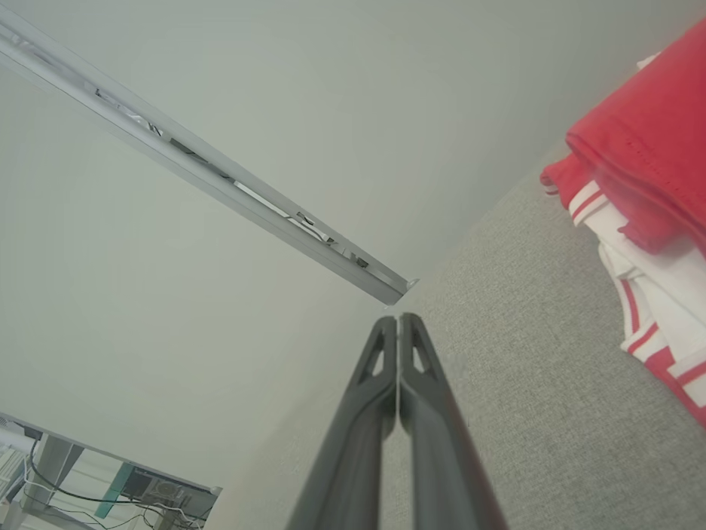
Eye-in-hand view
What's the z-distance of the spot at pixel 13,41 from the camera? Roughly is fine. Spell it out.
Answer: Sixty-two centimetres
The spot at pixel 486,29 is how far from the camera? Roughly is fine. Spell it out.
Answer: Fifty-four centimetres
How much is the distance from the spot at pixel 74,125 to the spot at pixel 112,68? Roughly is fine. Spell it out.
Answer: Twelve centimetres
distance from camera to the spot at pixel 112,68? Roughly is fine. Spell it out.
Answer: Sixty-three centimetres
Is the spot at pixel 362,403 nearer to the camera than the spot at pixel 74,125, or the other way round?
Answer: The spot at pixel 362,403
